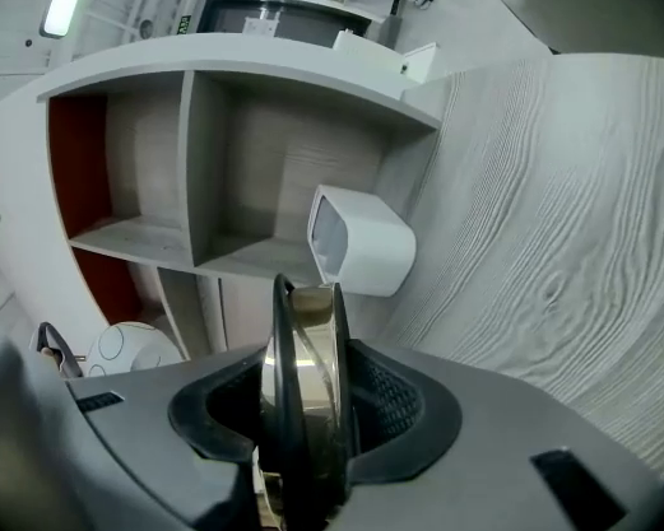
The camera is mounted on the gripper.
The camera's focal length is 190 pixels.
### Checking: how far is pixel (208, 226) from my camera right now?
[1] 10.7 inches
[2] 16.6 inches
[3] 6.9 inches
1

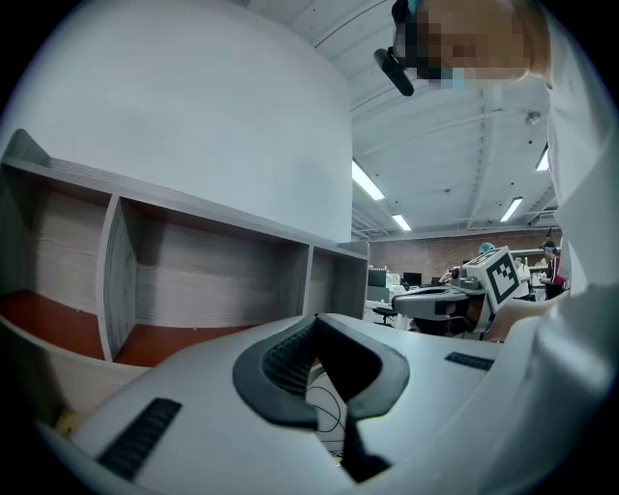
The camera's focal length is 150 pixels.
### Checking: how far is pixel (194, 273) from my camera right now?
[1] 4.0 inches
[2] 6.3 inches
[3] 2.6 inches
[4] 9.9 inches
4

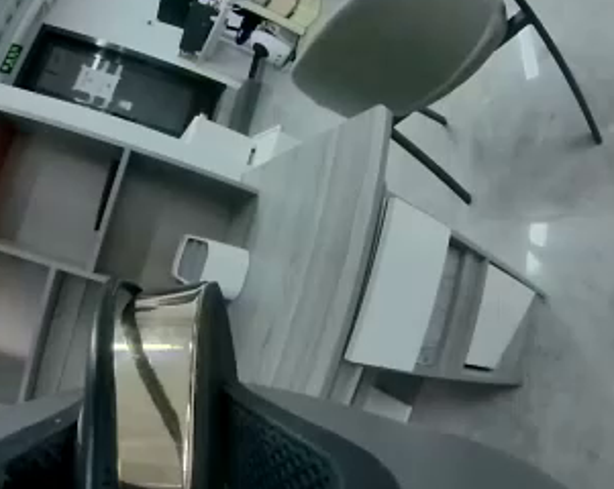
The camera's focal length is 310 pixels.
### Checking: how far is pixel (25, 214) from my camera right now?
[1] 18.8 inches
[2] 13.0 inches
1

